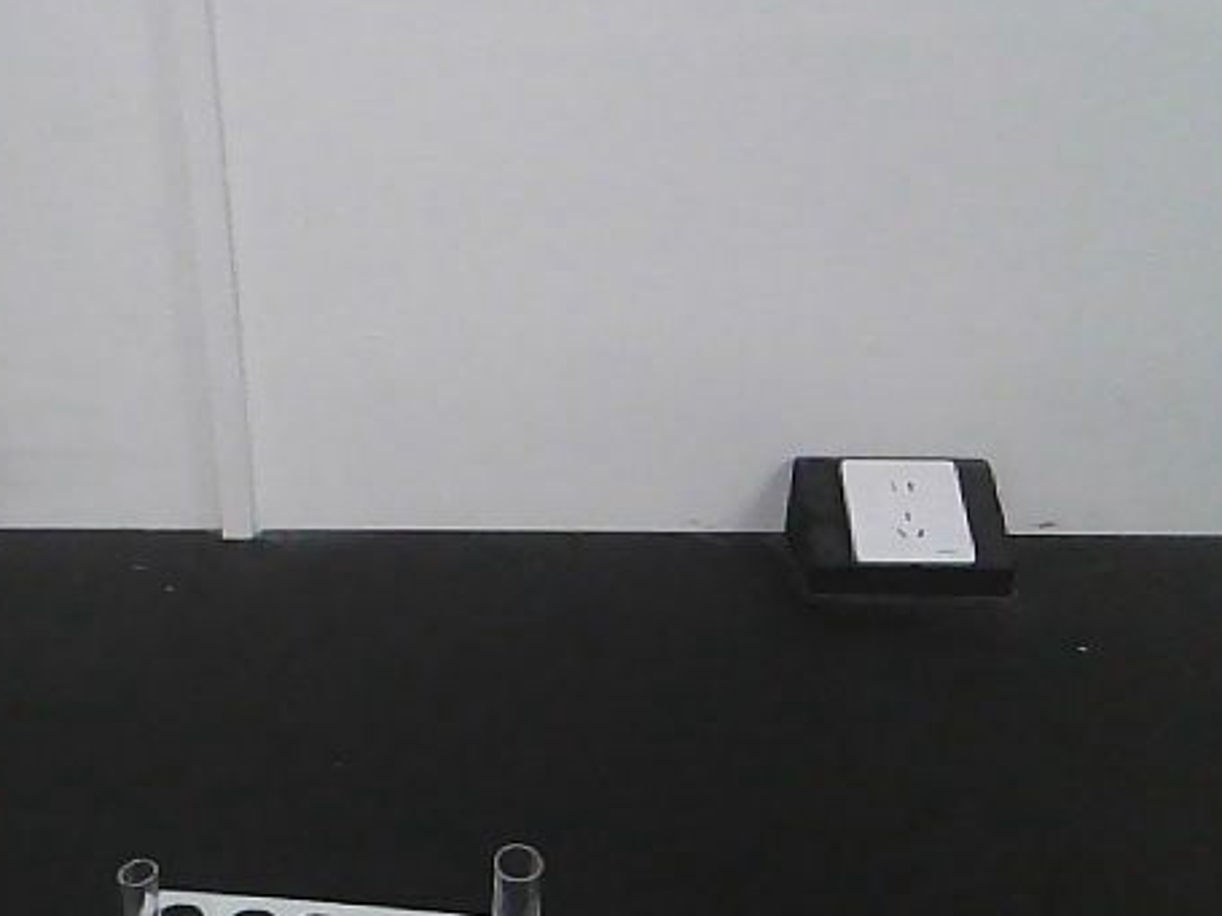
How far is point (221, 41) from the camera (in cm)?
89.7
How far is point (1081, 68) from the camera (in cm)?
90.0
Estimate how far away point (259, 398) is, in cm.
101.1
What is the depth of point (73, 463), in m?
1.036
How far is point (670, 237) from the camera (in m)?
0.947
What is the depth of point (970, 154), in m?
0.930
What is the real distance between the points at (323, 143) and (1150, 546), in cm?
70.6
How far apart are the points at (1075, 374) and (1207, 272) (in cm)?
11.3
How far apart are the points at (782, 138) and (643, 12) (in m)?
0.131
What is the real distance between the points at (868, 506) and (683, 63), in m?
0.349
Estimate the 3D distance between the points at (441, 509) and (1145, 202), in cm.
56.1
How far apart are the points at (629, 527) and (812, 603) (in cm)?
15.7
